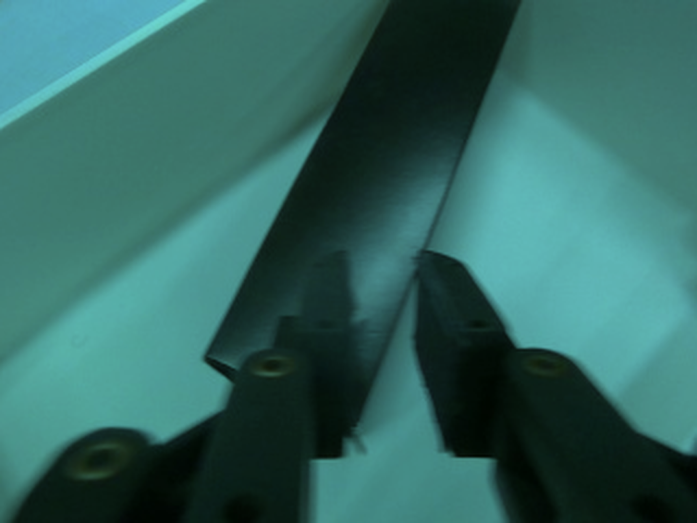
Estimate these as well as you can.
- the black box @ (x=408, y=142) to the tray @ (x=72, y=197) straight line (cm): 12
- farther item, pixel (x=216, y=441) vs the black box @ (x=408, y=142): black box @ (x=408, y=142)
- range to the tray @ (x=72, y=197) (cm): 17
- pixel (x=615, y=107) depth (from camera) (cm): 20
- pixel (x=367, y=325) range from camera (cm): 12
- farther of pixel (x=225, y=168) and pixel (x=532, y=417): pixel (x=225, y=168)
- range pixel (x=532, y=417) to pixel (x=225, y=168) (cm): 18
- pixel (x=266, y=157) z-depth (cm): 22
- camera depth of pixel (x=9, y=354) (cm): 19
